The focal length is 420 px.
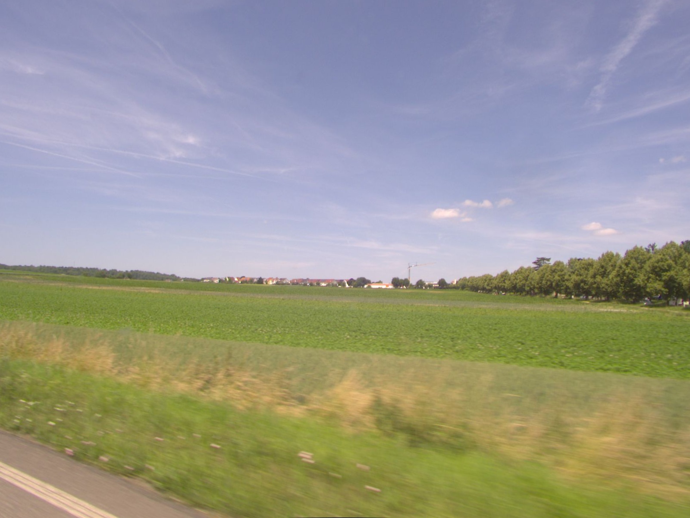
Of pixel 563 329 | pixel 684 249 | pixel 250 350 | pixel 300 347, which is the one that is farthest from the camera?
pixel 684 249

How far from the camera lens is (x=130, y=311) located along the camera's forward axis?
3941cm

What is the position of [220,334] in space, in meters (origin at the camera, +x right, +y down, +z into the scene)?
(-7.25, 4.20, 24.30)

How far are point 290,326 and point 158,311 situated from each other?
1714 cm

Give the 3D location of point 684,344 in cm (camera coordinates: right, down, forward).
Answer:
(1961, 477, 2472)

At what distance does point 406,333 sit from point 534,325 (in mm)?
14180

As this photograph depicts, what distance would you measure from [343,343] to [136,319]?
18425 millimetres

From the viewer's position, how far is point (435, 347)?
20.5m

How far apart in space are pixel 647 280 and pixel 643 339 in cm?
6536

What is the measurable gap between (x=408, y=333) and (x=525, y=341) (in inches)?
270

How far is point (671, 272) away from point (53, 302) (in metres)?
95.0

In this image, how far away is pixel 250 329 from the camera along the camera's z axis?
26804 millimetres

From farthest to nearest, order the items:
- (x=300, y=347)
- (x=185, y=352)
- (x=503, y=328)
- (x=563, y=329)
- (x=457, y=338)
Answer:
(x=563, y=329) > (x=503, y=328) > (x=457, y=338) > (x=300, y=347) > (x=185, y=352)

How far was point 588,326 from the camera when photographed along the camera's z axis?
35.1 metres

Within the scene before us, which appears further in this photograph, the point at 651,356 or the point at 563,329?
the point at 563,329

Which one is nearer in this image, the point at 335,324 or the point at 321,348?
the point at 321,348

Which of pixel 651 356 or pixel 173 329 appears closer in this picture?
pixel 651 356

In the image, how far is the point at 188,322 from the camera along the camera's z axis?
30034 mm

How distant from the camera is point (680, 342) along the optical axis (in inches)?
1016

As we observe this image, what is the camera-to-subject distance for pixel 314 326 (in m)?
29.0

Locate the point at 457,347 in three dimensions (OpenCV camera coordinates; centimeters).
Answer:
(550, 418, 2077)

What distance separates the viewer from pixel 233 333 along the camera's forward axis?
78.6 feet

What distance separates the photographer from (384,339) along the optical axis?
2372cm
